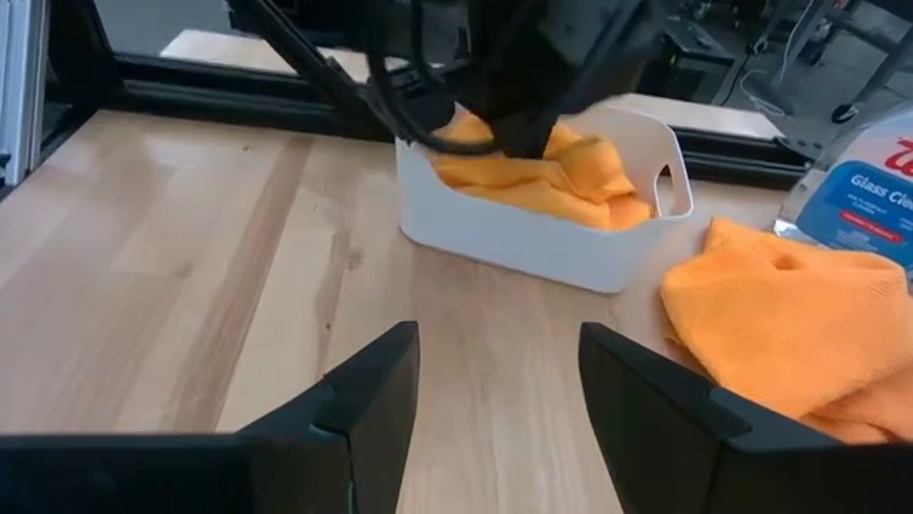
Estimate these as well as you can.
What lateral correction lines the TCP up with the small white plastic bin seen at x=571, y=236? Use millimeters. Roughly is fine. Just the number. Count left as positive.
-61
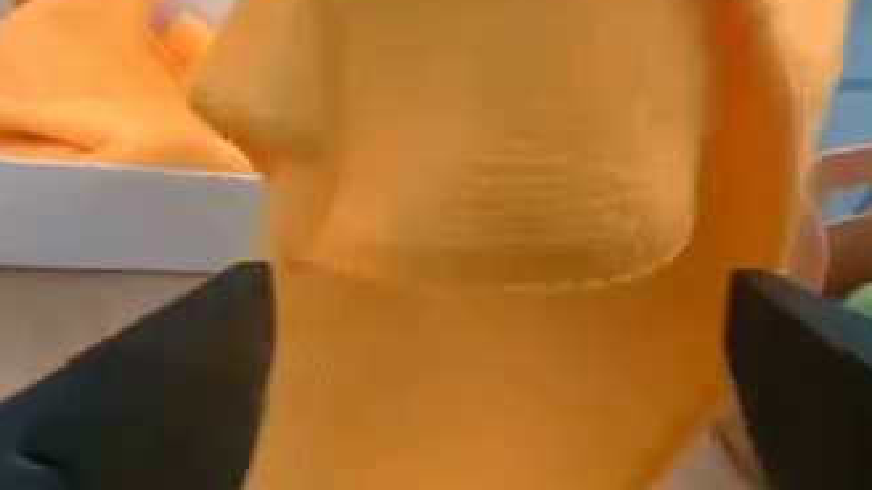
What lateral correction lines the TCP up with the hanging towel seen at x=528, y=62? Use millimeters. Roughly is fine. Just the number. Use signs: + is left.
-3
